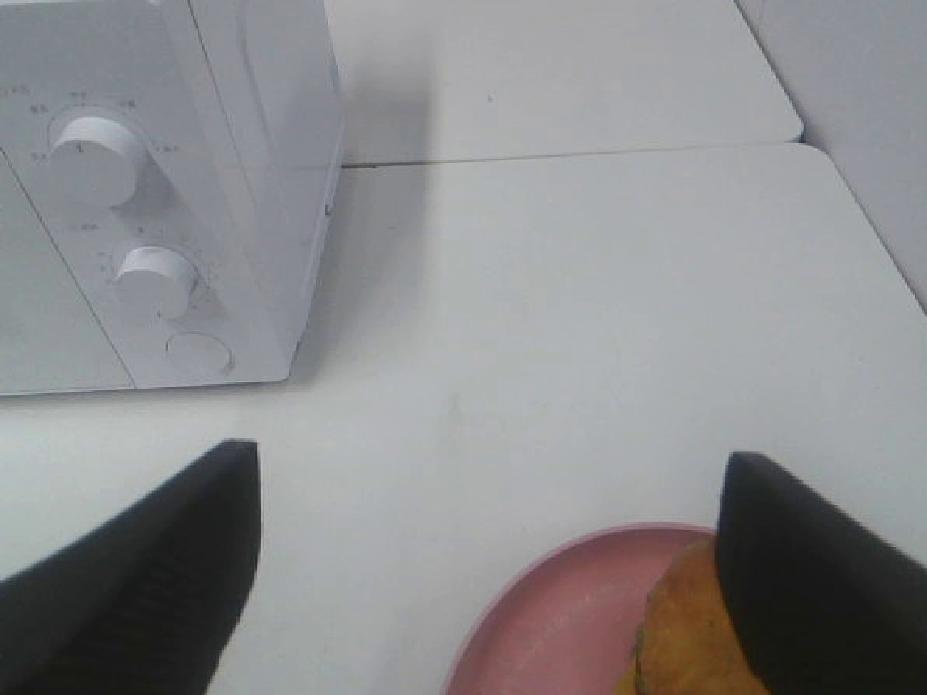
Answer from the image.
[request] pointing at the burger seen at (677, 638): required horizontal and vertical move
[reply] Right: 0.067 m, down: 0.143 m
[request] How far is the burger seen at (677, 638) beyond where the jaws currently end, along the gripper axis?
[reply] 0.118 m
